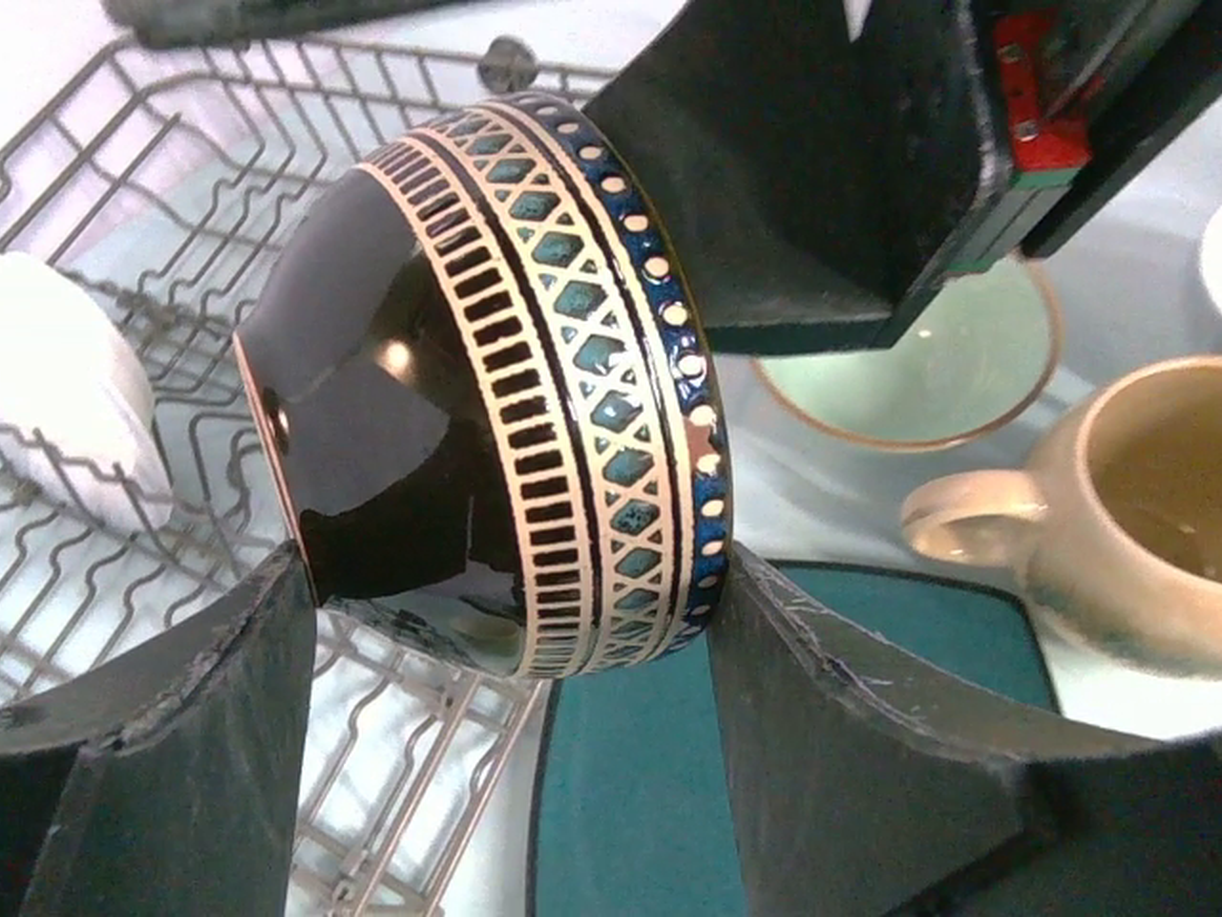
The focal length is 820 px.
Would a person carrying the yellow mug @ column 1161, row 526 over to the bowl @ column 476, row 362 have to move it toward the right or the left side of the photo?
left

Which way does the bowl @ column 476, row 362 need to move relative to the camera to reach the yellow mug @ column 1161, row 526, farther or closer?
farther

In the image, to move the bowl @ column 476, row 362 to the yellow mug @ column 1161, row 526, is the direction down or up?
down

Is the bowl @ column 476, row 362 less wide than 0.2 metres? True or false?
true

